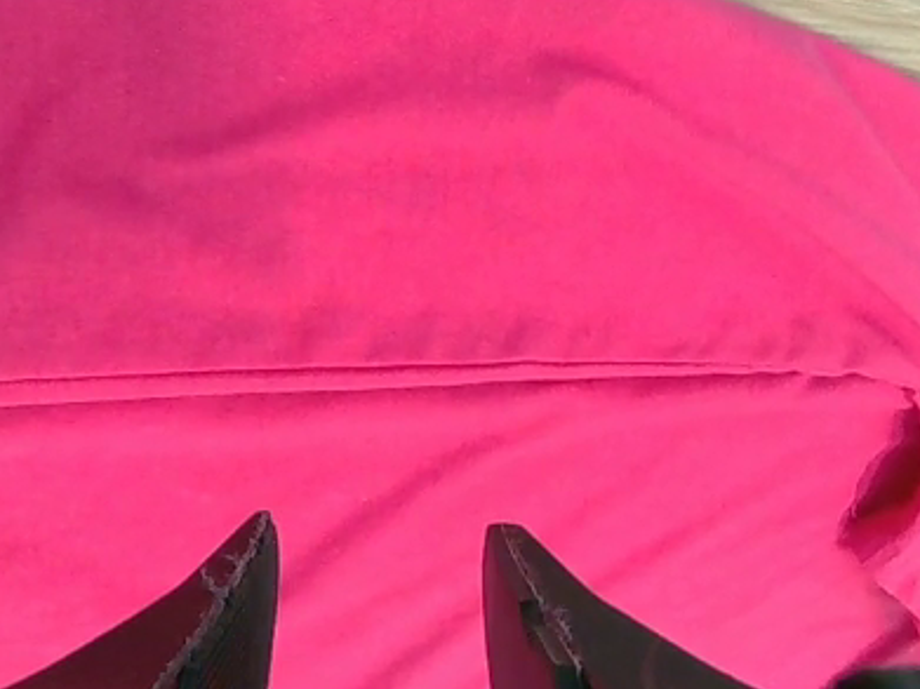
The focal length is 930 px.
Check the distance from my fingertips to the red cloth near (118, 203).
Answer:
~8.8 cm
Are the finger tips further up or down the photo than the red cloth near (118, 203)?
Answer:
down
